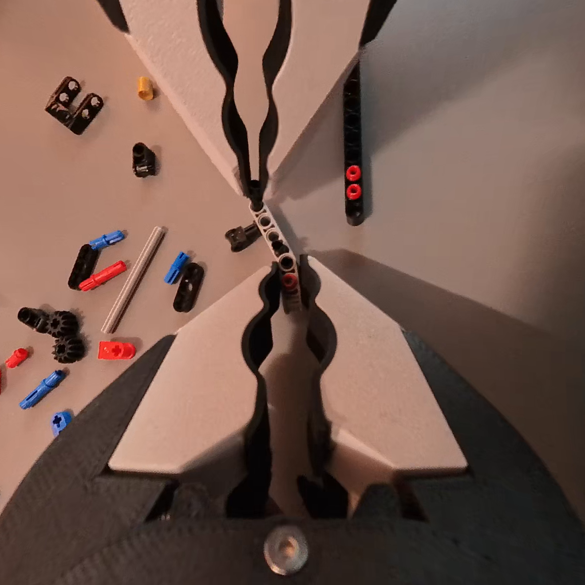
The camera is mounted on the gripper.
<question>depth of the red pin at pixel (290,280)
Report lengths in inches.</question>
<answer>5.7</answer>
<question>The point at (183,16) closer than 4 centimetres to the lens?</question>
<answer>no</answer>
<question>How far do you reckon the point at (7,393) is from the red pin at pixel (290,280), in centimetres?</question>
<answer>15.2</answer>
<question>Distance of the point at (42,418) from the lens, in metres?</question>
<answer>0.167</answer>
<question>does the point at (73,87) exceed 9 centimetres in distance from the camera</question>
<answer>yes</answer>
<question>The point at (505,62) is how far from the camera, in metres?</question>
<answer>0.153</answer>
